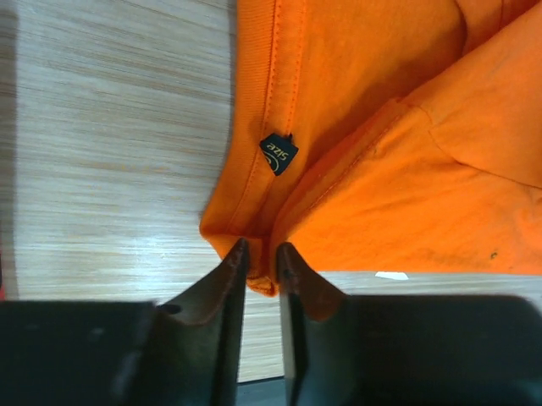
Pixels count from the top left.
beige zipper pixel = Not in view
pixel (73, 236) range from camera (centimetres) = 14.0
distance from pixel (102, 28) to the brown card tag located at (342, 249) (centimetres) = Not in view
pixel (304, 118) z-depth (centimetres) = 13.1
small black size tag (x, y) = (278, 154)
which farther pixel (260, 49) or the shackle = Not found
